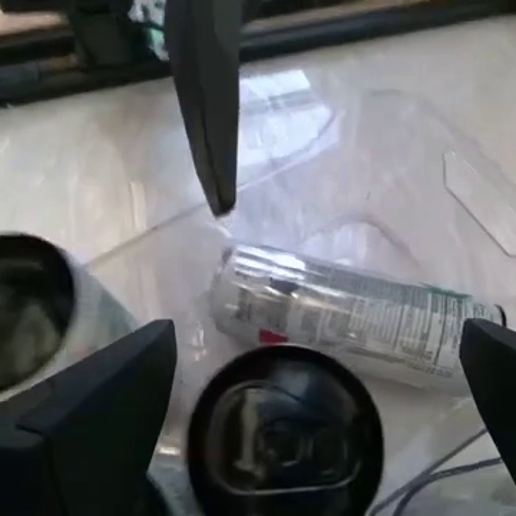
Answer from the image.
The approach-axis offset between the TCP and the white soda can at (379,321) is 134 millimetres.
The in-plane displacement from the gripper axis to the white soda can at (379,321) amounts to 45 millimetres to the right and 68 millimetres down.
